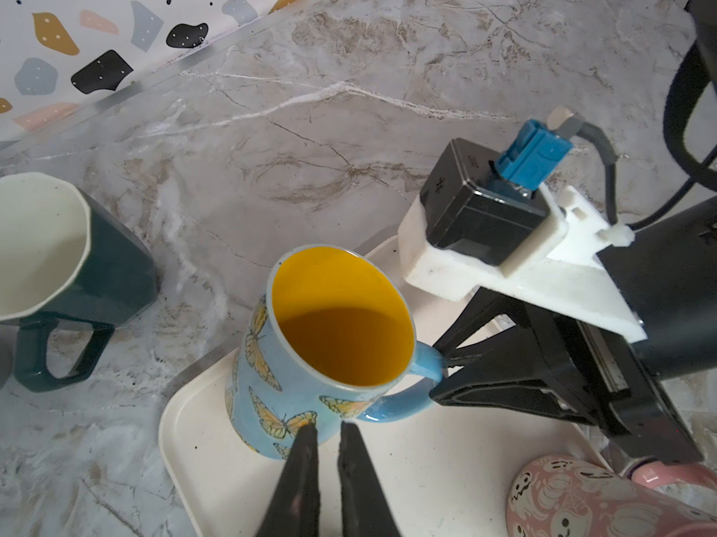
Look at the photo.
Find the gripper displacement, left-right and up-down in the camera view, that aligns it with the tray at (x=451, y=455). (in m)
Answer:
right 0.096 metres, down 0.160 metres
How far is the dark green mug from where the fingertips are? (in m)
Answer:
0.259 metres
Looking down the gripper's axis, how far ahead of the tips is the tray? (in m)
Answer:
0.106 metres
